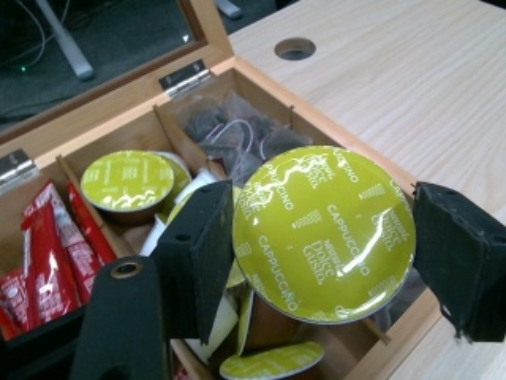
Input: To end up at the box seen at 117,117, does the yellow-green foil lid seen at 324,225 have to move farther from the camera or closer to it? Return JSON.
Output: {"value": "farther"}
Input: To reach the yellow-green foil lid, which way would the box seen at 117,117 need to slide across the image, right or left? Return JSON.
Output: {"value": "right"}
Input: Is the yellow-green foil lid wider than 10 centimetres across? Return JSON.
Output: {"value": false}
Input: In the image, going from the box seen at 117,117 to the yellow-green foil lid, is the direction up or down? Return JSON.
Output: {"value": "down"}
